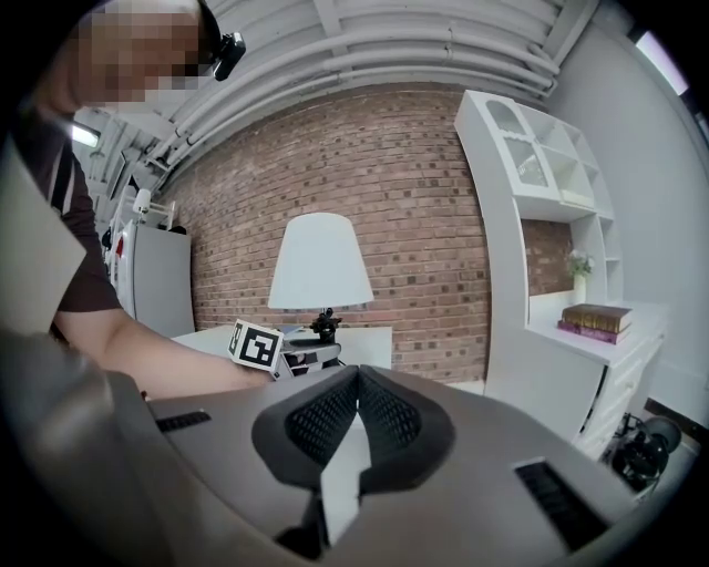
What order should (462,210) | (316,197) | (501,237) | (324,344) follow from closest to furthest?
(324,344) → (501,237) → (462,210) → (316,197)

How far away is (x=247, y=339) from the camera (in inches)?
8.49

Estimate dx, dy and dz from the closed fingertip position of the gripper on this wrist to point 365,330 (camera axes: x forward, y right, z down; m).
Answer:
(0.741, 0.041, 0.184)

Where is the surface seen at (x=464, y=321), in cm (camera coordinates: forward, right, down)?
(81.0, 57.6, 20.1)

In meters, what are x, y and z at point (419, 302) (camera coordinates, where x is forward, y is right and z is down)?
(0.851, 0.321, 0.096)

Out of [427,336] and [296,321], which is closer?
[427,336]

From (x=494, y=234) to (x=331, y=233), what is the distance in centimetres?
78.5

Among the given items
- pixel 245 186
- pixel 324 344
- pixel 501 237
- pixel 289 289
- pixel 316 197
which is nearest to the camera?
pixel 289 289

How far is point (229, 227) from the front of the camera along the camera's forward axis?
1.06m

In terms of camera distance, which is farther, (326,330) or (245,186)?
(245,186)

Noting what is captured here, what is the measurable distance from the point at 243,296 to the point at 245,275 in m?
0.15

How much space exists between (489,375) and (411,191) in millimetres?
1101

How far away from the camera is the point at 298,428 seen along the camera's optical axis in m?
0.05

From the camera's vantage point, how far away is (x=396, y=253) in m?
0.86

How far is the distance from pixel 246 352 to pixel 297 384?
206 mm

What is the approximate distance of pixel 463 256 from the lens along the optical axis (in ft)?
2.63

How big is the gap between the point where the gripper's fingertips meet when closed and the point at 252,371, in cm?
20.7

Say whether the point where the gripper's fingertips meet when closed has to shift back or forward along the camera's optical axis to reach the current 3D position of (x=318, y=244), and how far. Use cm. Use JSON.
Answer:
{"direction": "forward", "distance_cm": 17.0}

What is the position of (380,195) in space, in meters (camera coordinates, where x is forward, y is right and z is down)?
(0.867, 0.123, -0.500)

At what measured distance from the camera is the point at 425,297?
84.4 centimetres

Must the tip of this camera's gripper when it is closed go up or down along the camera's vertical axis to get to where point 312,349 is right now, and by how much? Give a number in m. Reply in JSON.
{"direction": "down", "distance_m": 0.065}

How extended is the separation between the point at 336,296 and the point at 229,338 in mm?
886

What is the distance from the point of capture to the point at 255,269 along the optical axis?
1.02 metres

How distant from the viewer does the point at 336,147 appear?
2.960 feet

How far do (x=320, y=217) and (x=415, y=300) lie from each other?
705 millimetres

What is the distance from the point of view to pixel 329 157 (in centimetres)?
91.1

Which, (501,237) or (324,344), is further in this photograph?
(501,237)
